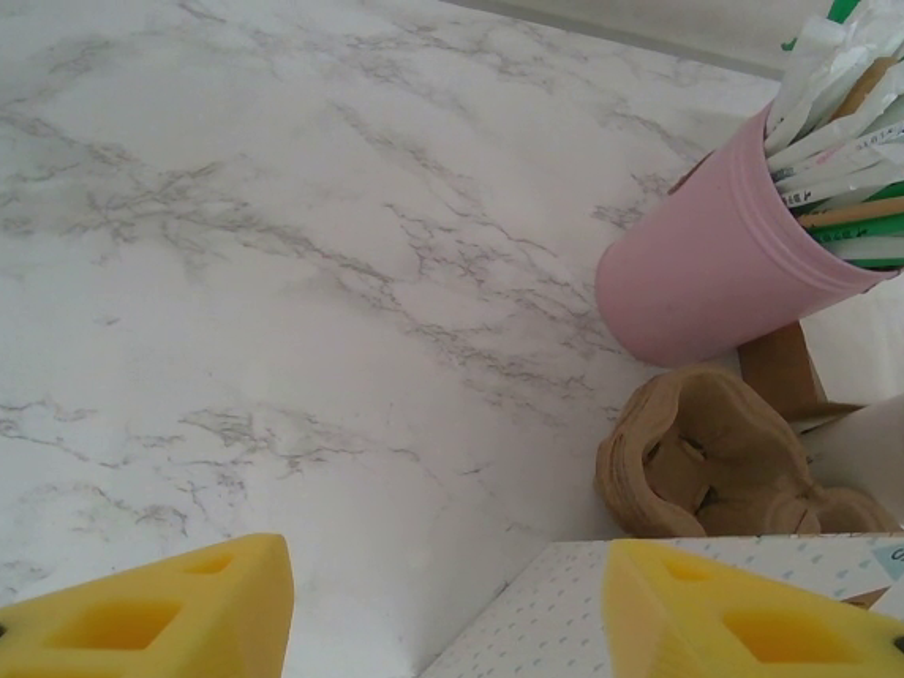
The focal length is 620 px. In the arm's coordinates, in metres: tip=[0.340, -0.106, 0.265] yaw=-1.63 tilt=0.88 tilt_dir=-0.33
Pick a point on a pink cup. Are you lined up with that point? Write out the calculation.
Pink cup: at (718, 269)
Where the gripper would land, going straight down: (304, 579)
Offset right in the image ≈ 0.197 m
Offset up in the image ≈ 0.161 m
Image right, in the arm's axes = (cos(yaw), sin(yaw)) = (cos(-1.63), sin(-1.63)) = (-0.059, -0.998)
Image up, in the arm's axes = (-sin(yaw), cos(yaw)) = (0.998, -0.059)
Move = offset right × image right + offset up × image up = 0.197 × (-0.059, -0.998) + 0.161 × (0.998, -0.059) = (0.149, -0.206) m
Target = tip + move = (0.340, -0.106) + (0.149, -0.206) = (0.489, -0.312) m
Length of the move = √(0.149² + (-0.206)²) = 0.254 m
Lined up (within 0.02 m)? 0.254 ≥ 0.02, so no
